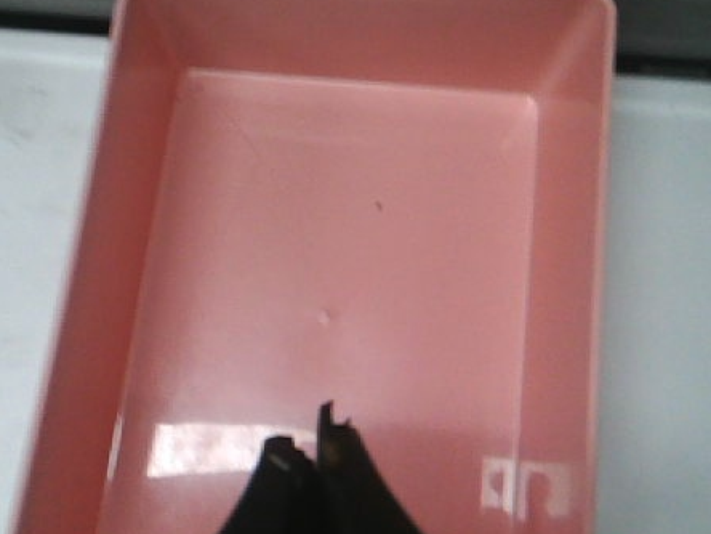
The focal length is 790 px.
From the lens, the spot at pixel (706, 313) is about 46 centimeters away.
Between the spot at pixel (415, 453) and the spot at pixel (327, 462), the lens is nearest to the spot at pixel (327, 462).
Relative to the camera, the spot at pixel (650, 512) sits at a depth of 43 centimeters.
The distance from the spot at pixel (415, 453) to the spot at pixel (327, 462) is 34 centimeters.
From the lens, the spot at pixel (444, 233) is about 46 centimeters away.
